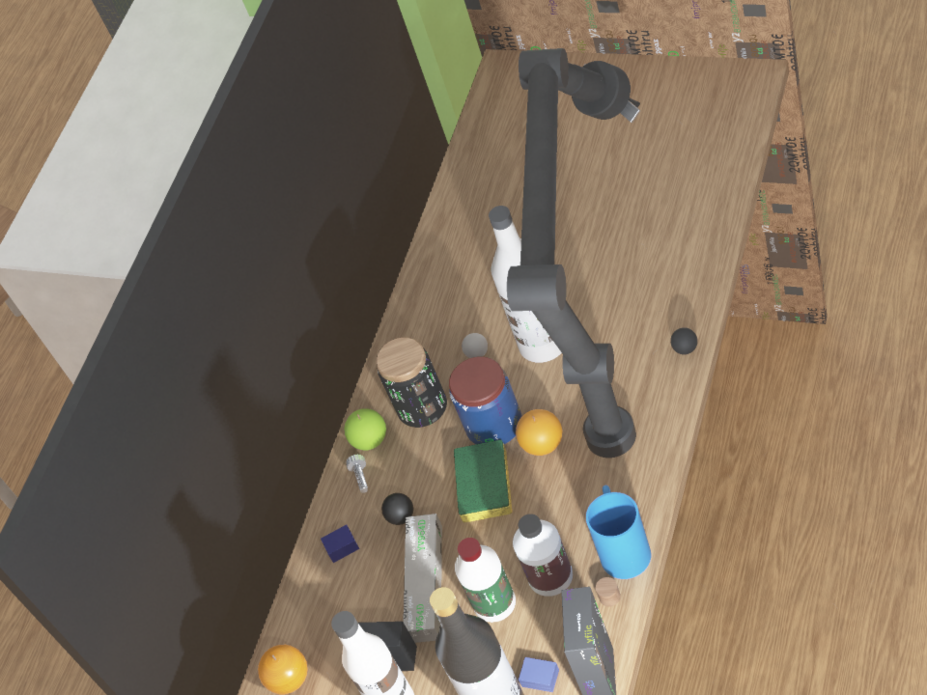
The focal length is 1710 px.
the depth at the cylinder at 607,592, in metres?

2.28 m

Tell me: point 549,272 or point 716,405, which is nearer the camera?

Point 549,272

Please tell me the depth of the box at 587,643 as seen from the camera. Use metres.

2.08 m

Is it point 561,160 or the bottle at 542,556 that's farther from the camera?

Point 561,160

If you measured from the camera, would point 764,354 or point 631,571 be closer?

Point 631,571

